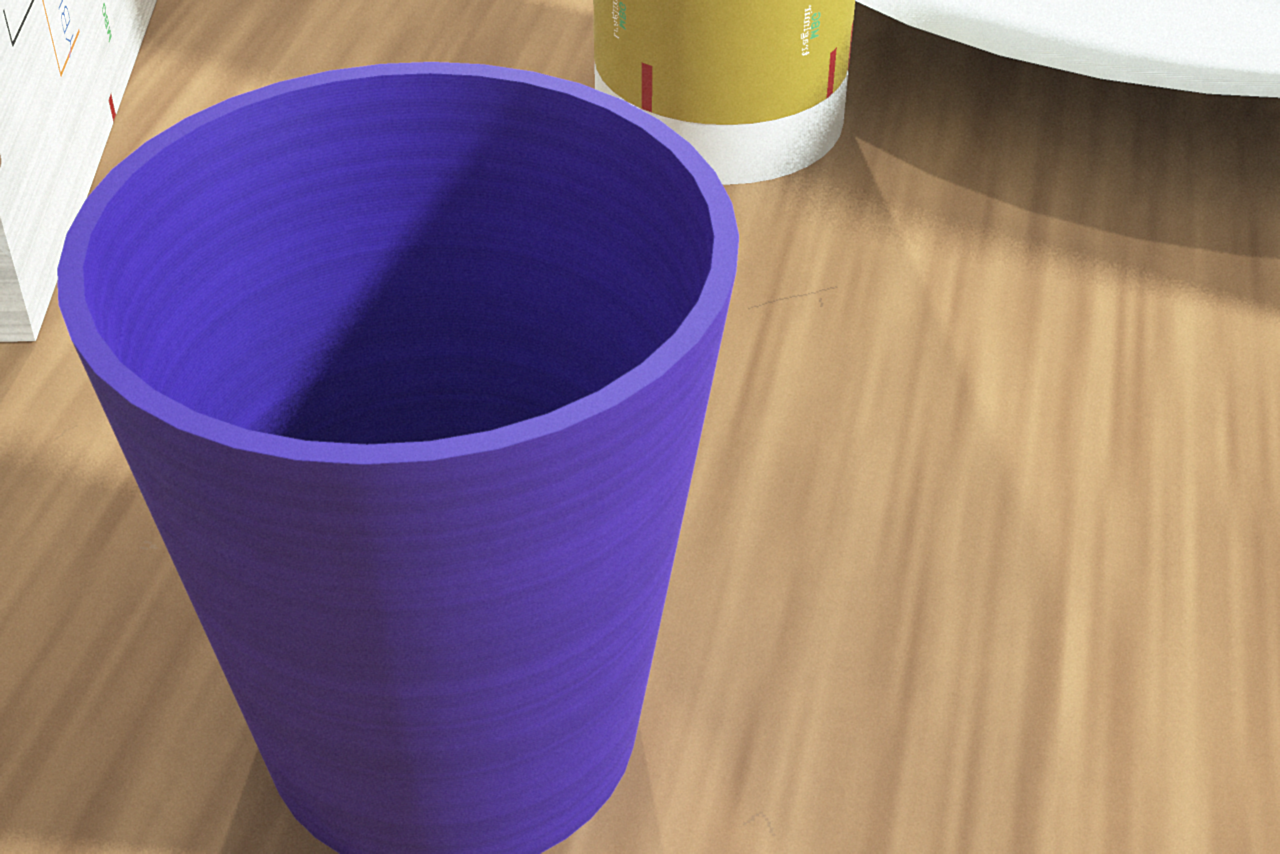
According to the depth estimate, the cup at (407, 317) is 27 centimeters from the camera.
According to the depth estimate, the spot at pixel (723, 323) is 22 centimeters from the camera.
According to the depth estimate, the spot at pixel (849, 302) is 36 centimeters from the camera.
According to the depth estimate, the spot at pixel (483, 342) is 27 centimeters from the camera.
